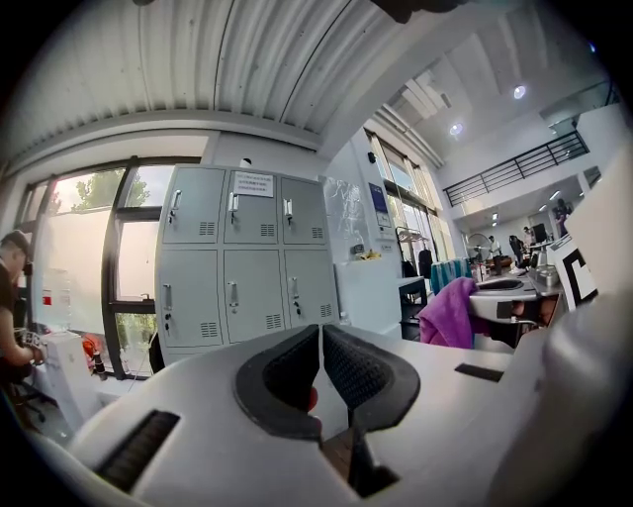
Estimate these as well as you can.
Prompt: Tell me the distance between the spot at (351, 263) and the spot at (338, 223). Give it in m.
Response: 0.337

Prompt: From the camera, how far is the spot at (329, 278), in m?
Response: 0.844

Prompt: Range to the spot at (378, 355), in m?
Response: 0.062

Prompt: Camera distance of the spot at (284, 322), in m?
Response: 0.673

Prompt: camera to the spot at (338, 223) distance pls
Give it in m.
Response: 1.039

